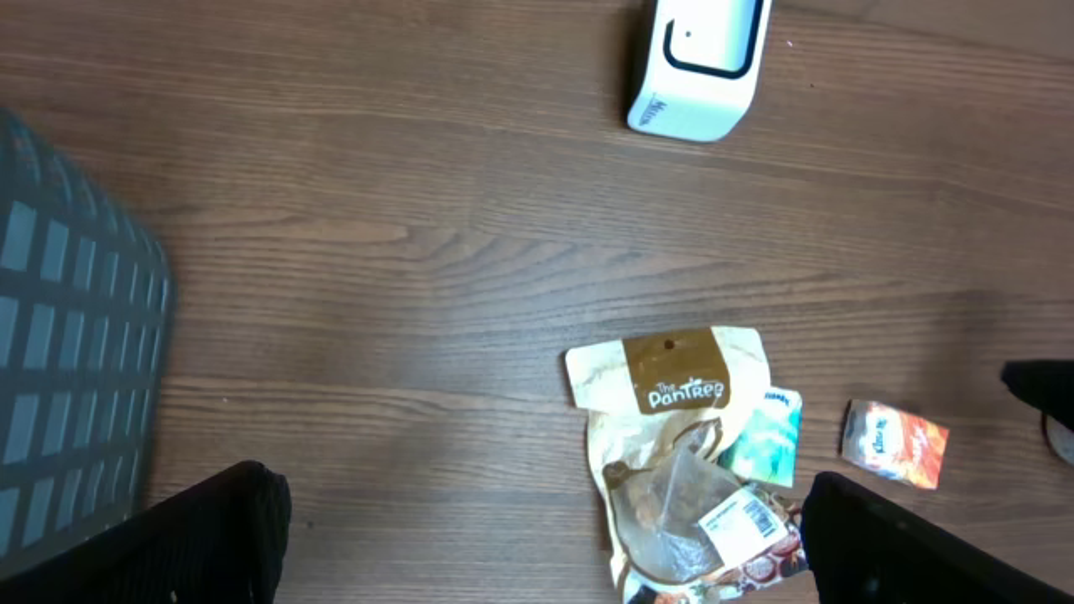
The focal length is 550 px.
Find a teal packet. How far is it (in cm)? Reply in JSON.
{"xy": [759, 458], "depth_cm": 41.4}
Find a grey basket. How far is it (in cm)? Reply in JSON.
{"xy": [88, 286], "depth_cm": 25.5}
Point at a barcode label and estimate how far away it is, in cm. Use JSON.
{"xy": [744, 527], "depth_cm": 36.8}
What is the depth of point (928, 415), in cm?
47.8
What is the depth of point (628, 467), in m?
0.412
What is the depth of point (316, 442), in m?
0.386
